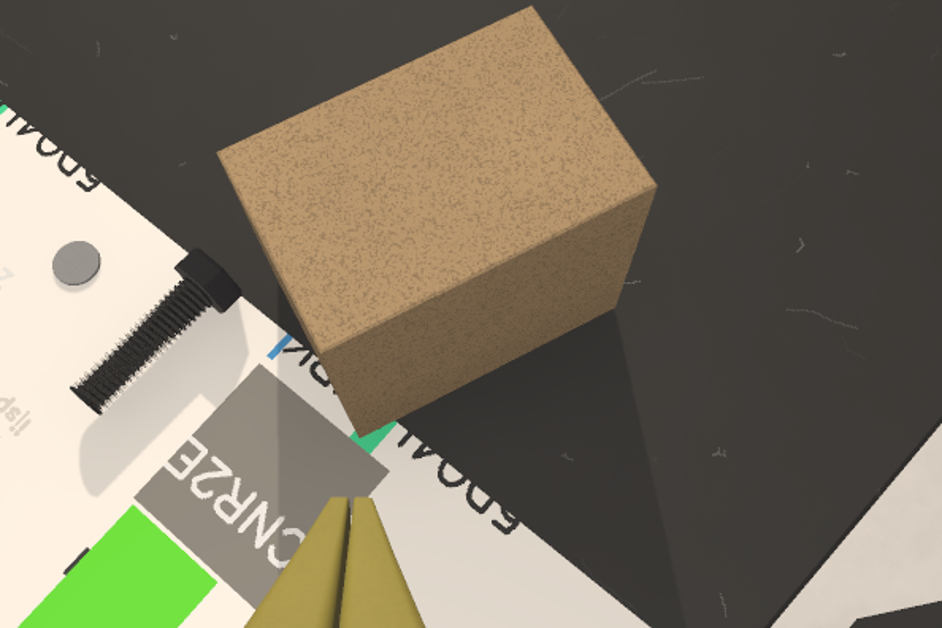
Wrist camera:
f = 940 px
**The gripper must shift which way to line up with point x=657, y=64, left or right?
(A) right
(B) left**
(A) right

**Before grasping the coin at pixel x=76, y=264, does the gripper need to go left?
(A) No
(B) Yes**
(B) Yes

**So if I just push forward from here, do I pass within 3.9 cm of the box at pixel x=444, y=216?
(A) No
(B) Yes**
(B) Yes

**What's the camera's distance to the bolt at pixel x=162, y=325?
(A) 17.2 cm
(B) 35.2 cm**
(B) 35.2 cm

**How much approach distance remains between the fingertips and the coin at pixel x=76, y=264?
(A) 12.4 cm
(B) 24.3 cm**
(B) 24.3 cm

